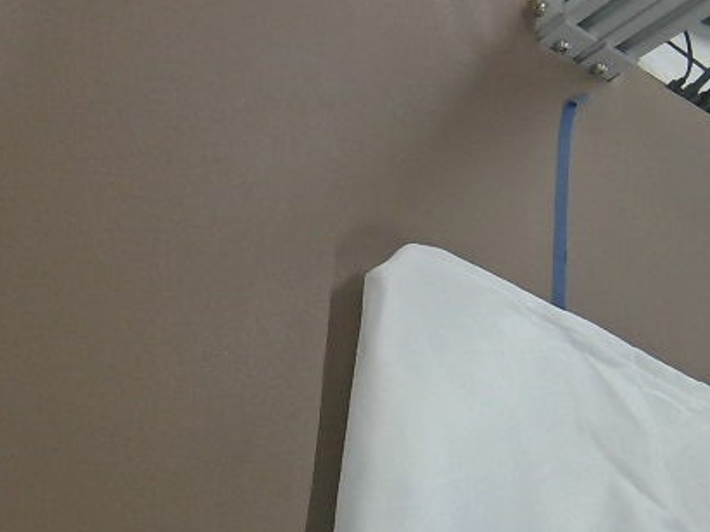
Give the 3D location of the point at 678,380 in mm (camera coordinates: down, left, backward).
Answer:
(68, -190, -489)

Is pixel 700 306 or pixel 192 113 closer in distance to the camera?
pixel 192 113

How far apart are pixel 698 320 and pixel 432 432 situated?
0.23 meters

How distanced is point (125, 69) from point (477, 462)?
9.55 inches

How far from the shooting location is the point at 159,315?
12.63 inches

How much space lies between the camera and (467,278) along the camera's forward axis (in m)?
0.42

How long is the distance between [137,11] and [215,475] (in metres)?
0.21

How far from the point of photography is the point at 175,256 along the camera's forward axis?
0.33 metres

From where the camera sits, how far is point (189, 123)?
35.8 centimetres

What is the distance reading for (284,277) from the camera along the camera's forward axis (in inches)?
14.16

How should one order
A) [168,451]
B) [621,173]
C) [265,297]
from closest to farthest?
1. [168,451]
2. [265,297]
3. [621,173]

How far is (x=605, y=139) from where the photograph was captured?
1.717 feet

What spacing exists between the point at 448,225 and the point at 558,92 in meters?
0.14

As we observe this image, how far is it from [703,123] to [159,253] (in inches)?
16.79

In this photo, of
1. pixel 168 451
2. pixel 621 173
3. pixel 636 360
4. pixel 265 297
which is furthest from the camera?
pixel 621 173

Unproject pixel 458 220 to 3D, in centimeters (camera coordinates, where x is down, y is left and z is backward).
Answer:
(-2.4, -5.4, -43.1)

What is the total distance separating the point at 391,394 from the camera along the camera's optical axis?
1.219 feet

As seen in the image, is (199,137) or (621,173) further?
(621,173)

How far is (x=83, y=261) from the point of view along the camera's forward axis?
310mm

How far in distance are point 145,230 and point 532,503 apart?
0.23m

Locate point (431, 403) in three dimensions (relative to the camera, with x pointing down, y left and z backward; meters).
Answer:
(0.065, -0.036, -0.383)

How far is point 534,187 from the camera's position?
0.47m
